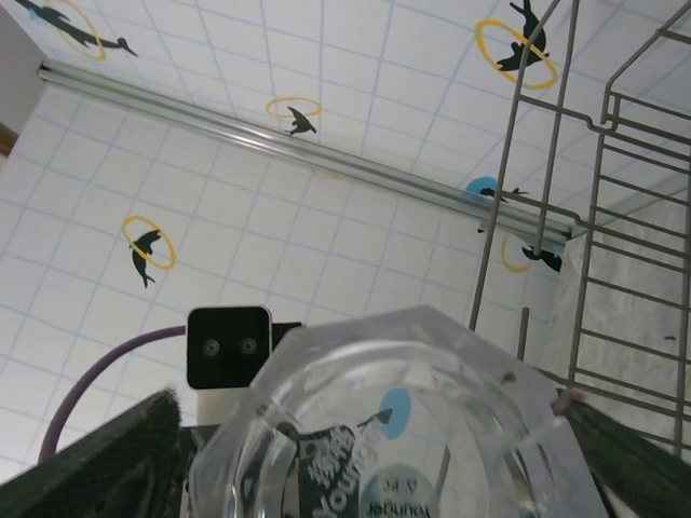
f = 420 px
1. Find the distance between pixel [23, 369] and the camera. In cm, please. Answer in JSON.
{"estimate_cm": 65.1}
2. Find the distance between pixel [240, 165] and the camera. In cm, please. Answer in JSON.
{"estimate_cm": 73.9}
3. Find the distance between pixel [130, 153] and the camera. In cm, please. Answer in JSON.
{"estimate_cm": 72.8}
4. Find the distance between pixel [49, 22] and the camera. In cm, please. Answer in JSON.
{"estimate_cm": 61.4}
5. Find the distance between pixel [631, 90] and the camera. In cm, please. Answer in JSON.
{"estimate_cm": 41.5}
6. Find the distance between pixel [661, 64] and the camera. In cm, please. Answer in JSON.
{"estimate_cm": 37.9}
